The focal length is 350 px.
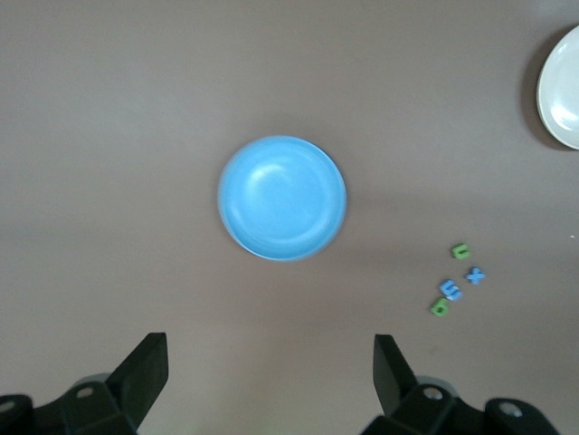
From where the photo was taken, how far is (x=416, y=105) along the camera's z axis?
0.568 m

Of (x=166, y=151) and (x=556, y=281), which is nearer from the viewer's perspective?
(x=166, y=151)

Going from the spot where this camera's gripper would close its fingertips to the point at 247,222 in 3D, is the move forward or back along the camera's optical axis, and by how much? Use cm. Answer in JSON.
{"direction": "forward", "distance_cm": 42.1}

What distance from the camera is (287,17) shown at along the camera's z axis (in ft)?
1.763

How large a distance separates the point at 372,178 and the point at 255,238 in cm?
21.9

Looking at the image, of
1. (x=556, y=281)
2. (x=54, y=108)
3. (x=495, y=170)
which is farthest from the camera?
(x=556, y=281)

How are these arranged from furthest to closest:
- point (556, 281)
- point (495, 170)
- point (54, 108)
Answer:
point (556, 281) > point (495, 170) > point (54, 108)

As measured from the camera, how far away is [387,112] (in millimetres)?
568

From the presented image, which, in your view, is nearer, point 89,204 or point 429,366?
point 89,204

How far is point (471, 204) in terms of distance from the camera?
0.601 m

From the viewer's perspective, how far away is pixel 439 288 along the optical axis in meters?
0.626

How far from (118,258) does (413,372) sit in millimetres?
572

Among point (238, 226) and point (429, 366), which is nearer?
point (238, 226)

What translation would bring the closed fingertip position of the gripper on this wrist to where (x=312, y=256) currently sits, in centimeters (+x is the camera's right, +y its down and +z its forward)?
(4.5, -0.3, 44.2)

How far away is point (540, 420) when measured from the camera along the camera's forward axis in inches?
3.65

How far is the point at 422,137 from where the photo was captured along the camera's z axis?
577 mm

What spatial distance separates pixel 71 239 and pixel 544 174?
813 mm

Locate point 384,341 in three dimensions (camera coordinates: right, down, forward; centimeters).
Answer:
(3.7, 4.8, 14.1)

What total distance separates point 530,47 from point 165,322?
0.763 meters

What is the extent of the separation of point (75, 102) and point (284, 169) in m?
0.346

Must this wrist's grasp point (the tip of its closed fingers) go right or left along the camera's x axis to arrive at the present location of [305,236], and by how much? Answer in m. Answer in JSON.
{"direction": "right", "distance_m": 0.032}

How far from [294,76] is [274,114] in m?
0.067

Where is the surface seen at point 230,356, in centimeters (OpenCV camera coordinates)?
(-11.3, 24.5, 63.5)

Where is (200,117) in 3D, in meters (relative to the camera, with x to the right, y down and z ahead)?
(-0.147, -0.166, 0.559)

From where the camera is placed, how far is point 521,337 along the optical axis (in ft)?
2.134

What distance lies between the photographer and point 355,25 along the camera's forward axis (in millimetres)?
543

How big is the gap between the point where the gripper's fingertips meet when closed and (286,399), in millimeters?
560
